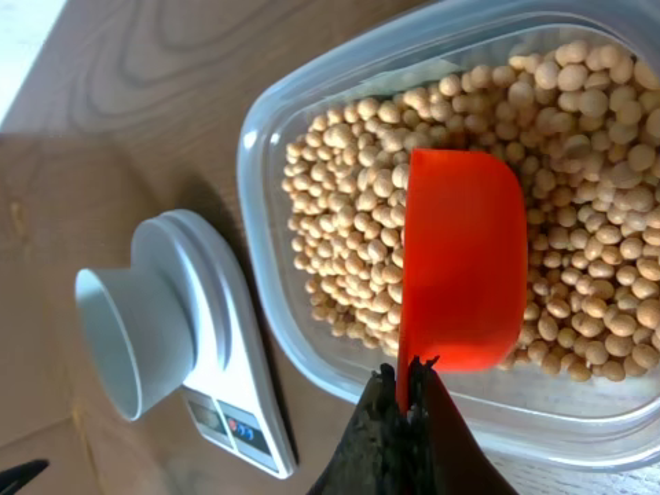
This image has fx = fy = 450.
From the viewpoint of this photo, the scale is 0.317 metres away.
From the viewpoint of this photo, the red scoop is 0.109 metres away.
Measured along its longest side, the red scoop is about 0.057 metres.
